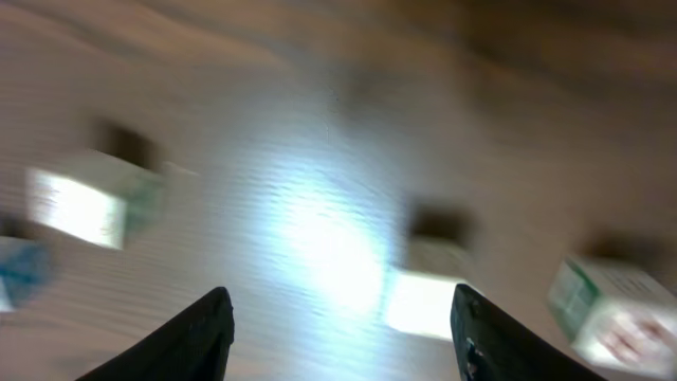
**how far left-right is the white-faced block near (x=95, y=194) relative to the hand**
left by 0.102 m

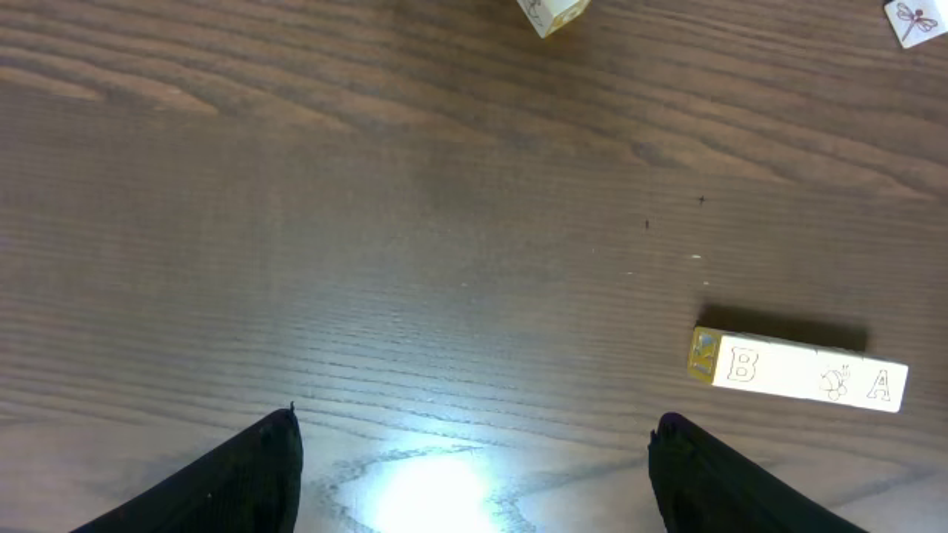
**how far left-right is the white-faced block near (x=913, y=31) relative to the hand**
right by 0.266 m

